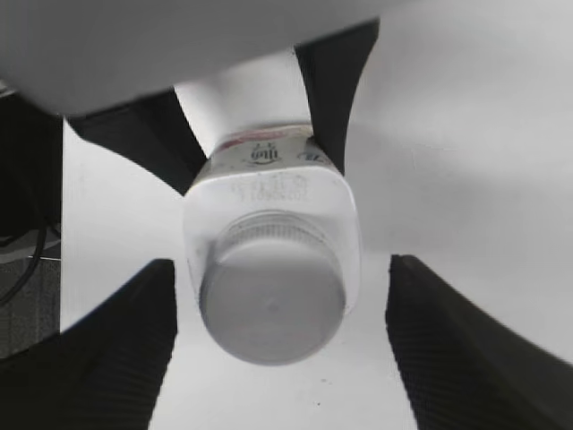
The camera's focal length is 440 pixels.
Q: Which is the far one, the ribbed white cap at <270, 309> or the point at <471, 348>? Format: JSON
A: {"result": "ribbed white cap at <270, 309>"}
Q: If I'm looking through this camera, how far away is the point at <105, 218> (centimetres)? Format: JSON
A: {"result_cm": 23.6}
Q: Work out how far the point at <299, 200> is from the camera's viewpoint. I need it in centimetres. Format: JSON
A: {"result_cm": 13.1}
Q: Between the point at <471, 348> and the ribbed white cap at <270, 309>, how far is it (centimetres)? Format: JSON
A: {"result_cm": 5.2}
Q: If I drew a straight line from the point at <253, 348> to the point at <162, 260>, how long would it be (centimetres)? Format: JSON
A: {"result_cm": 3.4}
